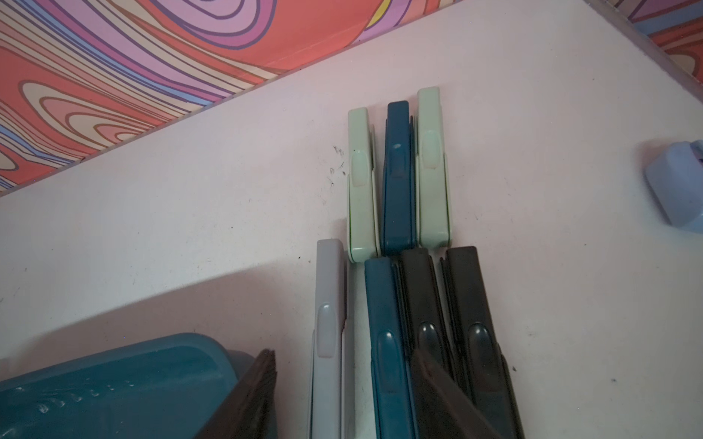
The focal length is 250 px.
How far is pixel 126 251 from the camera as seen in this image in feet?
0.989

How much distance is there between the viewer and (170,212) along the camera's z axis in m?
0.310

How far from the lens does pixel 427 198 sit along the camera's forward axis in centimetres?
20.8

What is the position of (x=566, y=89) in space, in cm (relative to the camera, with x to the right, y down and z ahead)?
(20.9, -11.8, 25.2)

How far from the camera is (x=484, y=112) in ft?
0.863

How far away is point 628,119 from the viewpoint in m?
0.227

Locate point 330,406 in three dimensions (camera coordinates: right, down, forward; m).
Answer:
(-0.015, 0.121, 0.173)

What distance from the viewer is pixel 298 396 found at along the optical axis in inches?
7.86

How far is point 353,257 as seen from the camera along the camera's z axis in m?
0.214

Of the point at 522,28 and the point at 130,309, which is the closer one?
the point at 130,309

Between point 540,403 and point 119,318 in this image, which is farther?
point 119,318

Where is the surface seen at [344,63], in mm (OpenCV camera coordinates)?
(-11, -198, 343)

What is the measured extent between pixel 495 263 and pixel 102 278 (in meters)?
0.428

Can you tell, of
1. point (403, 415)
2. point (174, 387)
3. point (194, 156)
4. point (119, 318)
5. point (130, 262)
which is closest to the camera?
point (403, 415)

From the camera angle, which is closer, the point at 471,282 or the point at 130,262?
the point at 471,282

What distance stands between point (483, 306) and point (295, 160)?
0.763 feet

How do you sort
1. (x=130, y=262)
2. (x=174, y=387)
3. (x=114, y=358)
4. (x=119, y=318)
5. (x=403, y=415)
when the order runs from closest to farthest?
1. (x=403, y=415)
2. (x=114, y=358)
3. (x=174, y=387)
4. (x=119, y=318)
5. (x=130, y=262)

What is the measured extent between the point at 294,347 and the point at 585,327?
0.709 ft

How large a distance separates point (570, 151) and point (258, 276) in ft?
1.003

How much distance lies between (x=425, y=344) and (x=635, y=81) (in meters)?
0.297

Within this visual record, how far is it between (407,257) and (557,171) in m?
0.155

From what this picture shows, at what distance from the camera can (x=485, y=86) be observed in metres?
0.276

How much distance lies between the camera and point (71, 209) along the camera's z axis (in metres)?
0.359
